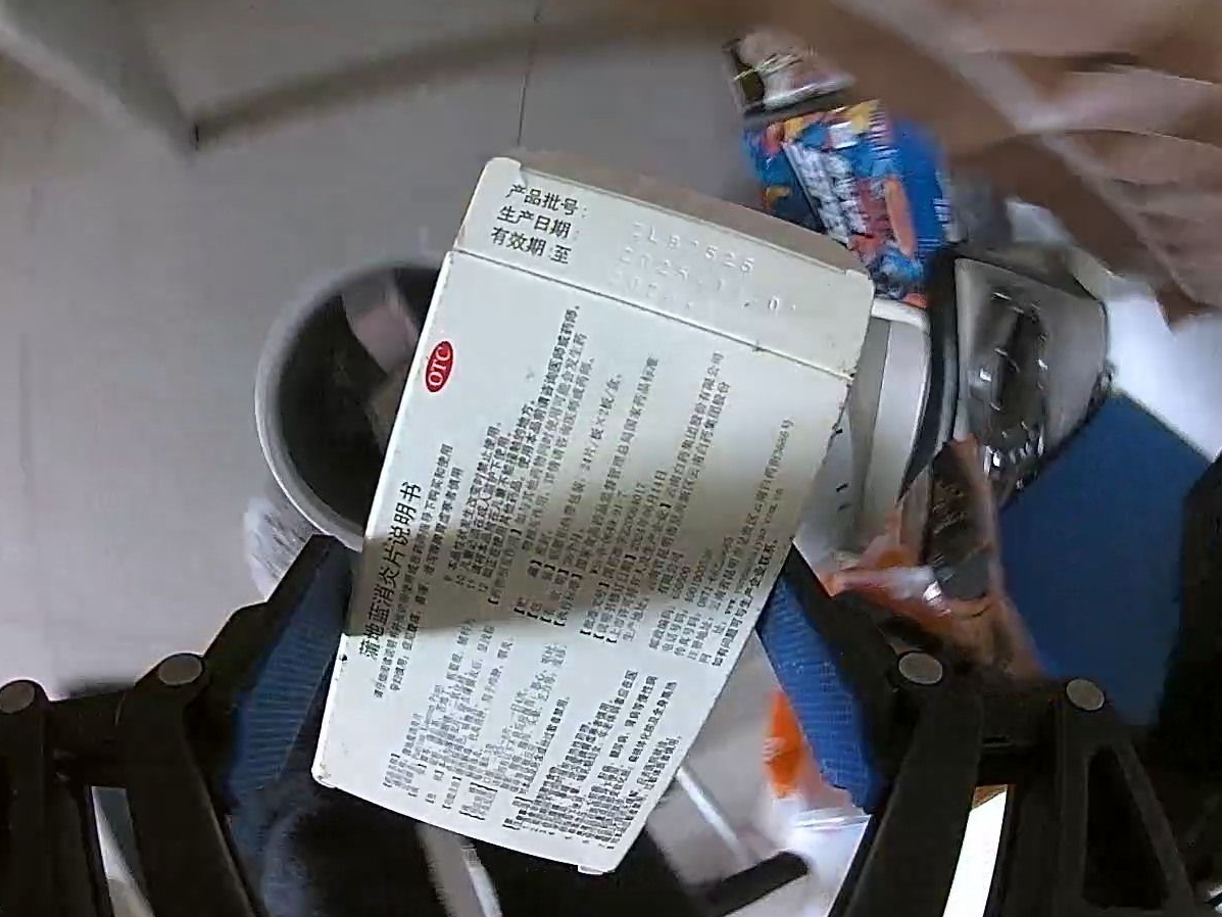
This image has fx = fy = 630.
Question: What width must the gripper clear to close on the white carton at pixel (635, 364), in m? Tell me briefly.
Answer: roughly 0.073 m

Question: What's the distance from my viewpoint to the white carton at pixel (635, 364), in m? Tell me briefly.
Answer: Depth: 0.104 m.

